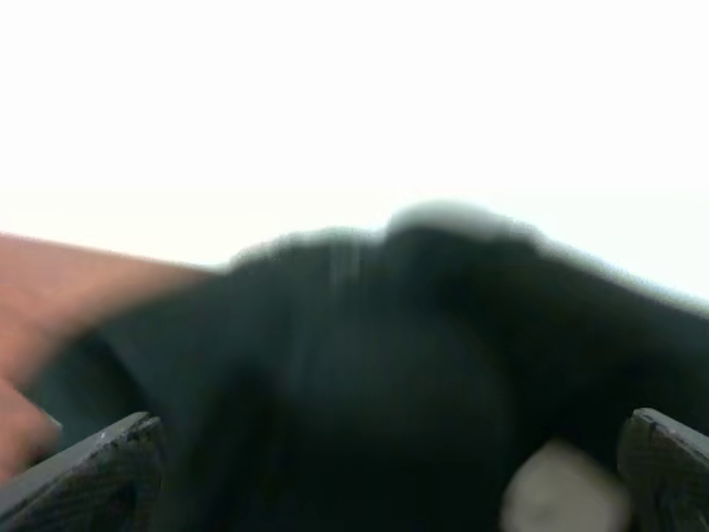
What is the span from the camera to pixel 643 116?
0.626 feet

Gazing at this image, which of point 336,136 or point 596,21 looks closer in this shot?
point 596,21

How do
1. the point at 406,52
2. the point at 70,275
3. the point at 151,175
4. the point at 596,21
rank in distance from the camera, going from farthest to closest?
the point at 70,275 → the point at 151,175 → the point at 406,52 → the point at 596,21

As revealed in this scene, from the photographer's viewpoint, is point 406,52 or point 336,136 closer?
point 406,52

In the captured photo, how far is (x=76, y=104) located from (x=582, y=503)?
0.325 meters

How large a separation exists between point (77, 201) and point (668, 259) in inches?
15.82

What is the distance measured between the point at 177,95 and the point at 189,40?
0.037 m

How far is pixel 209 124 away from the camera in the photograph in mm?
273

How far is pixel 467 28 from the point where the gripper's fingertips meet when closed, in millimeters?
163

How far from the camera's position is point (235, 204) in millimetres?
321

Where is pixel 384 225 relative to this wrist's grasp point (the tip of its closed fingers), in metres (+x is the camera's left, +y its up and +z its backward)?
(-0.012, 0.059, -0.197)

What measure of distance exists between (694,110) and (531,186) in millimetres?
77

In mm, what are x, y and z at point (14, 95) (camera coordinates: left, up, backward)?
(204, 103, -304)

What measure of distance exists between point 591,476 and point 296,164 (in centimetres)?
21.0

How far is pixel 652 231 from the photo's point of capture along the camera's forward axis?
23.4 centimetres

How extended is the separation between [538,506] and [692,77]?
0.167m

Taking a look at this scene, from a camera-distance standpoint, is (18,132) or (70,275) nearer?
(18,132)

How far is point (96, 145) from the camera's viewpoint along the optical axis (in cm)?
31.7

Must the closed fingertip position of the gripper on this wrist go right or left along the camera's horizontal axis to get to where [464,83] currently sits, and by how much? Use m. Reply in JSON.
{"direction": "right", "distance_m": 0.041}

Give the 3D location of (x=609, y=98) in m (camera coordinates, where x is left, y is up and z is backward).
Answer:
(-0.105, 0.070, -0.190)

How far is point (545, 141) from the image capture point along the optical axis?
0.214m

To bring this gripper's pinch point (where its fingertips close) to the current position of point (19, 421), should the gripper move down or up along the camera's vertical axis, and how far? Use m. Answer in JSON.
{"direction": "down", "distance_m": 0.068}

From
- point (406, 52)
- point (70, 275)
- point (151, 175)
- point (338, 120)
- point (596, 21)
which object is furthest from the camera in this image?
point (70, 275)

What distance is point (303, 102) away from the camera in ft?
0.790

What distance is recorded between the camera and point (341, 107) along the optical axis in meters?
0.236

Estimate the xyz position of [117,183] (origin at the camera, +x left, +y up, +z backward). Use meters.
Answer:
(0.162, 0.056, -0.344)

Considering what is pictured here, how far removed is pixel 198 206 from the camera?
0.335 m
